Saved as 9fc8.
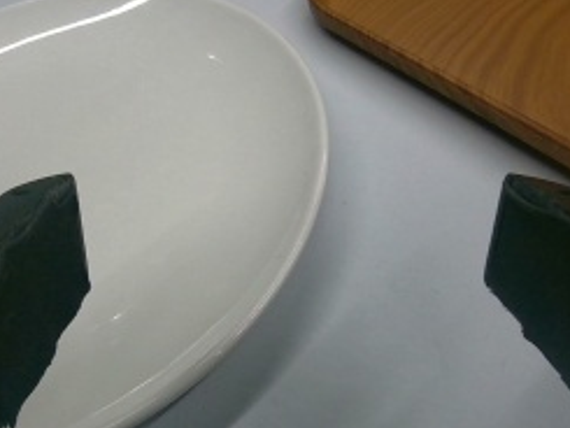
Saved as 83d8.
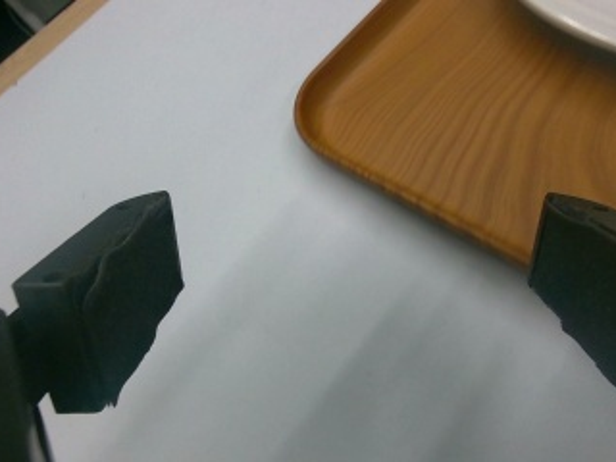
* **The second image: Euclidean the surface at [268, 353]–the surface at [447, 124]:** 4.3 inches.
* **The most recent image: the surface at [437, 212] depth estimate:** 5.4 inches.
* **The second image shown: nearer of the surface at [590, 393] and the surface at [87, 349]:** The surface at [87, 349].
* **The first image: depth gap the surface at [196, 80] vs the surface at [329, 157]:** 1.2 inches.
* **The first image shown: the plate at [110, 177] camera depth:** 6.9 inches.
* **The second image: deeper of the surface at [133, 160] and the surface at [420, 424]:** The surface at [133, 160].
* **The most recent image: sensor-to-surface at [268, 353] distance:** 5.6 inches.
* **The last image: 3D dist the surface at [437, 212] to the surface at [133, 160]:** 6.4 inches.
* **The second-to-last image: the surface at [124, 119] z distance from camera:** 7.6 inches.
